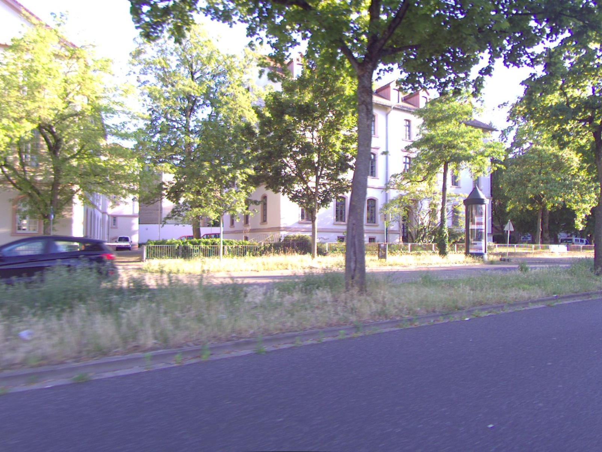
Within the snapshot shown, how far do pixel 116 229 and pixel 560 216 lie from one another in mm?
56630

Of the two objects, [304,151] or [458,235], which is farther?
[458,235]

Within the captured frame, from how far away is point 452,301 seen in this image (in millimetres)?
7060

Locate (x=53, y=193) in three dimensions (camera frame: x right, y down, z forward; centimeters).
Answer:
(-1370, -170, 2013)

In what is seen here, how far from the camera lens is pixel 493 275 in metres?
10.9

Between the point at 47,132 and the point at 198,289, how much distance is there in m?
18.2

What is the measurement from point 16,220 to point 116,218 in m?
28.8

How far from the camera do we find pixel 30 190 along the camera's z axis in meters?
19.3

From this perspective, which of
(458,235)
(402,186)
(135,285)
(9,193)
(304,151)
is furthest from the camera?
(458,235)

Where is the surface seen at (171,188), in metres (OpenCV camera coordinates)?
(-11.27, -3.13, 32.03)

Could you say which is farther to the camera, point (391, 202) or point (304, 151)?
point (391, 202)

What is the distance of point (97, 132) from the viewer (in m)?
19.3

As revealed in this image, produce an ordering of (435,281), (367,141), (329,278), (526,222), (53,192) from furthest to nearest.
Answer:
1. (526,222)
2. (53,192)
3. (435,281)
4. (329,278)
5. (367,141)

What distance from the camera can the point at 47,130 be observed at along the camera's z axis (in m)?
18.1

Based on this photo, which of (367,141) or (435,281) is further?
(435,281)

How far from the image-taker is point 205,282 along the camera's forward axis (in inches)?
226

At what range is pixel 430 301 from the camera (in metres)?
6.86

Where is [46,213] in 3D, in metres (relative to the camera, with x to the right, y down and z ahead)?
(-14.08, -0.66, 20.13)

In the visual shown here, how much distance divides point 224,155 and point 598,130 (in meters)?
14.2

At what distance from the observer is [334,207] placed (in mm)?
37034

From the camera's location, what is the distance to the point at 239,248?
24742mm

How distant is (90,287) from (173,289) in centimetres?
124

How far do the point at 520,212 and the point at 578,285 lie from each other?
125 ft
